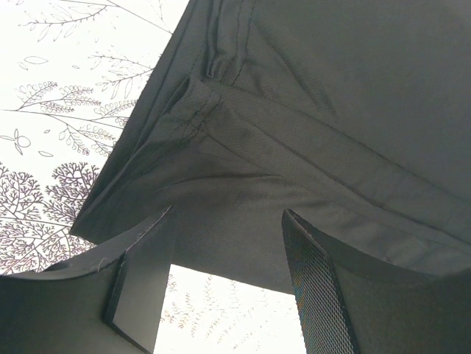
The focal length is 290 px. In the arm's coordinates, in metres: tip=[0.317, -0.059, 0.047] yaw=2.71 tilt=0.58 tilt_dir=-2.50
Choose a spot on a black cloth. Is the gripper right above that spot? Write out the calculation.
Black cloth: pixel (324, 110)
Spot straight below the gripper: (212, 190)
Offset right in the image ≈ 0.071 m
Offset up in the image ≈ 0.047 m
Image right, in the arm's axes = (cos(yaw), sin(yaw)) = (cos(2.71), sin(2.71)) = (-0.908, 0.418)
Image up, in the arm's axes = (-sin(yaw), cos(yaw)) = (-0.418, -0.908)
Move = offset right * image right + offset up * image up = 0.071 * (-0.908, 0.418) + 0.047 * (-0.418, -0.908) = (-0.084, -0.013) m
Goal = tip + move = (0.317, -0.059) + (-0.084, -0.013) = (0.233, -0.072) m
Length of the move = sqrt((-0.084)^2 + (-0.013)^2) = 0.085 m
Lined up (within 0.02 m)? 0.085 >= 0.02, so no
